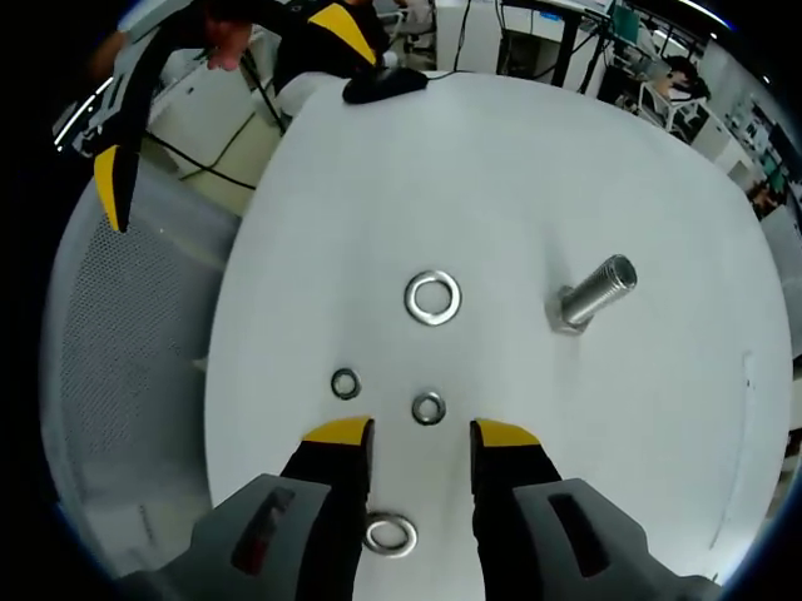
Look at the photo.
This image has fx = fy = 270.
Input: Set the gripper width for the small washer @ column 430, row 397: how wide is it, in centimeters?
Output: 1.9 cm
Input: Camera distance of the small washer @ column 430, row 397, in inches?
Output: 5.7 in
